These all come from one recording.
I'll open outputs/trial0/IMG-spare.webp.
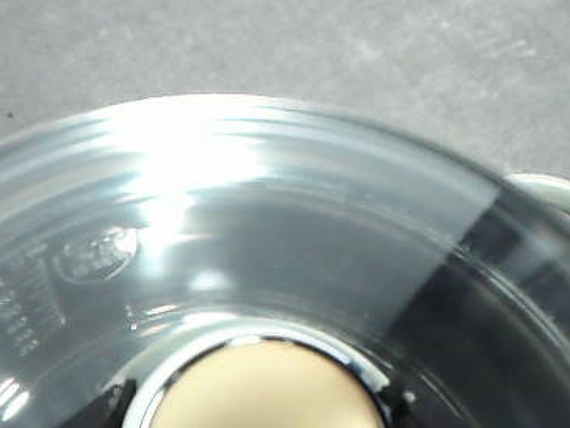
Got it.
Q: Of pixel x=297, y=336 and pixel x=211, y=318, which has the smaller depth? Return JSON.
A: {"answer": "pixel x=297, y=336"}
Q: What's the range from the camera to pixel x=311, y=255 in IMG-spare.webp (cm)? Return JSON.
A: {"answer_cm": 20}
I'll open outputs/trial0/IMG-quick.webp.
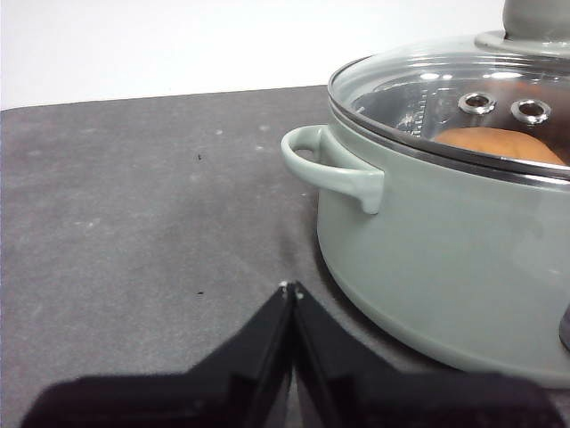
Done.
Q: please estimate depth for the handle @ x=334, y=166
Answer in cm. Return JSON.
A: {"answer_cm": 23}
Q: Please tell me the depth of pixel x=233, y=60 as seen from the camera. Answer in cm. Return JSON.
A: {"answer_cm": 72}
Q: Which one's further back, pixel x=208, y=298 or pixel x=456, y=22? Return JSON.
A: {"answer": "pixel x=456, y=22"}
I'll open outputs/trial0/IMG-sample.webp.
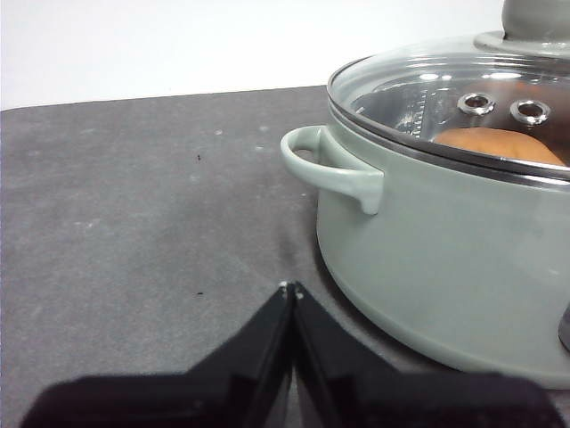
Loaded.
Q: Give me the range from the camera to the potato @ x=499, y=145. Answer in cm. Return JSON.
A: {"answer_cm": 27}
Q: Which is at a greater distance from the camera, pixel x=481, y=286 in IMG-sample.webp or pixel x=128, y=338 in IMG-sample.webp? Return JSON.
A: {"answer": "pixel x=128, y=338 in IMG-sample.webp"}
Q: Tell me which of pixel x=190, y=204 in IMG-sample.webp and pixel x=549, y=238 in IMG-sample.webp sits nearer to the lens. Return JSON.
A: {"answer": "pixel x=549, y=238 in IMG-sample.webp"}
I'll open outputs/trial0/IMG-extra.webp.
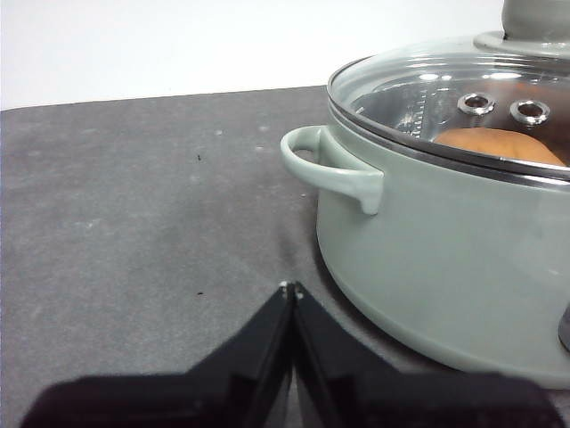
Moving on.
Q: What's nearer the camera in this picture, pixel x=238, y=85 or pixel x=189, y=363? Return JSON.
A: {"answer": "pixel x=189, y=363"}
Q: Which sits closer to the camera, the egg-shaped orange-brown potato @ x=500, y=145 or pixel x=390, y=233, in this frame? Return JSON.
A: {"answer": "pixel x=390, y=233"}
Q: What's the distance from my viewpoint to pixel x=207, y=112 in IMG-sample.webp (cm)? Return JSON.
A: {"answer_cm": 65}
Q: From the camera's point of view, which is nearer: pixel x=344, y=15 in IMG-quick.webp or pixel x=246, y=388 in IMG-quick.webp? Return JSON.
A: {"answer": "pixel x=246, y=388 in IMG-quick.webp"}
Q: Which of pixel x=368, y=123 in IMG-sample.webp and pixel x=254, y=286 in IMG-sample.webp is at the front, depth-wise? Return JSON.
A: {"answer": "pixel x=368, y=123 in IMG-sample.webp"}
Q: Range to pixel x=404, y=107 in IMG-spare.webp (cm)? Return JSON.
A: {"answer_cm": 41}
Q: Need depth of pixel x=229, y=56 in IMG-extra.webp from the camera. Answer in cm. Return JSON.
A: {"answer_cm": 71}
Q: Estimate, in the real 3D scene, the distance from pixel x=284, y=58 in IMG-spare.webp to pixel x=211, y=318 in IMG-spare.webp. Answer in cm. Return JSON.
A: {"answer_cm": 26}
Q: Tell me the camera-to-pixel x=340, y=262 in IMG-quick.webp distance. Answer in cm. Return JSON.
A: {"answer_cm": 27}
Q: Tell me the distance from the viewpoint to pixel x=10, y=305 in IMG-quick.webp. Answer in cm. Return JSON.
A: {"answer_cm": 30}
